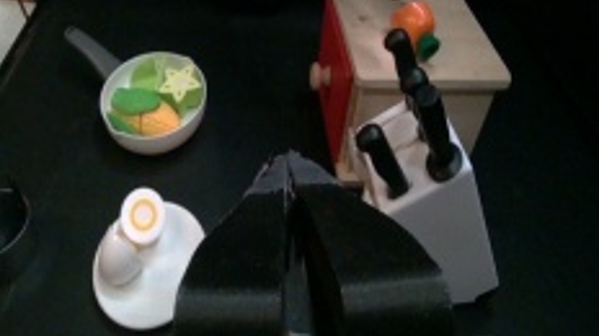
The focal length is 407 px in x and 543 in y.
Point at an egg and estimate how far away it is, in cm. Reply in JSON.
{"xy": [141, 241], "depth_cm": 35.7}
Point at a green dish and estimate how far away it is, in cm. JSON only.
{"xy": [153, 97], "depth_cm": 50.2}
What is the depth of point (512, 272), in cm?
42.4
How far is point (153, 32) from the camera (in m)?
0.64
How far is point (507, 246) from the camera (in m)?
0.44
